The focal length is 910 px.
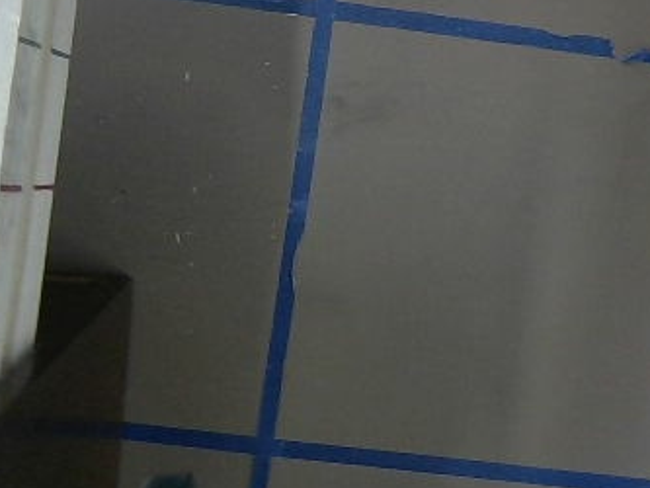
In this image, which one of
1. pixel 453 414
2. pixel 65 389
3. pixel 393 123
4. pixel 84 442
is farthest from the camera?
pixel 453 414

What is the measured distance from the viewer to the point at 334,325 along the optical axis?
1.621 feet

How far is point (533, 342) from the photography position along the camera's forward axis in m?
0.494

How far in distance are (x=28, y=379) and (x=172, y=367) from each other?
158mm

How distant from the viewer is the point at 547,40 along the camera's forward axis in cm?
45.9

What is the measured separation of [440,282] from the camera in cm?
48.8

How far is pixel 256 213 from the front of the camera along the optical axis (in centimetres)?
48.3

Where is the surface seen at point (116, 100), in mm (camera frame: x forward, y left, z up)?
(473, 107, 74)

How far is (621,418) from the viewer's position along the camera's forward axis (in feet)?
1.645

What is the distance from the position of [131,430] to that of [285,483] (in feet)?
0.289

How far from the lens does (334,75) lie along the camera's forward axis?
46.6 cm

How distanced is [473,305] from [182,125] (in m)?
0.181

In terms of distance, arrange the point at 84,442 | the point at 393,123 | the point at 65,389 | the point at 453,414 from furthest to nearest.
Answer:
the point at 453,414 > the point at 393,123 > the point at 84,442 > the point at 65,389

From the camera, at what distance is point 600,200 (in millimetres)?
476

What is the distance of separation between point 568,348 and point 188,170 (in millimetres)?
226

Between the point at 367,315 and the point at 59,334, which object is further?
the point at 367,315

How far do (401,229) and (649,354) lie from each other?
0.505 ft

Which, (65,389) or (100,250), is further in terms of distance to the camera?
(100,250)

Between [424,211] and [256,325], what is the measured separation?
10.8 centimetres

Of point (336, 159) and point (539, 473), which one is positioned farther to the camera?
point (539, 473)

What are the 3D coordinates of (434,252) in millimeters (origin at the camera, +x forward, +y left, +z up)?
(484, -58, -5)

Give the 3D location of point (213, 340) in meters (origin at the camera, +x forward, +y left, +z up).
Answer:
(0.497, 0.059, -0.051)

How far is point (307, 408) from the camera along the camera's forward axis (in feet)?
1.653
